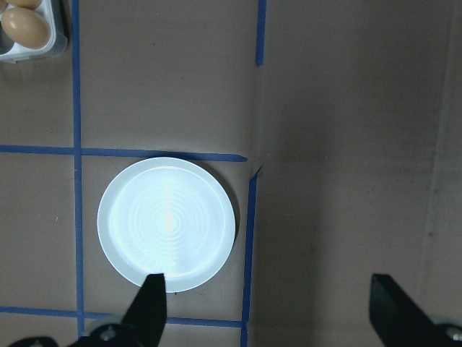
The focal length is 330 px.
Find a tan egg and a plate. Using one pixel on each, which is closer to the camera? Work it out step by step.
Tan egg: at (26, 27), depth ~ 38.0 cm
Plate: at (166, 213), depth ~ 45.3 cm
Depths: 38.0 < 45.3
Closer to the camera: tan egg
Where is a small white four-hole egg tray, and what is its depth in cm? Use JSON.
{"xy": [13, 52], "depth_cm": 40.7}
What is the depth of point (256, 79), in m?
0.43
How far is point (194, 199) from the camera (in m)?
0.45
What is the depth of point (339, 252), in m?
0.45
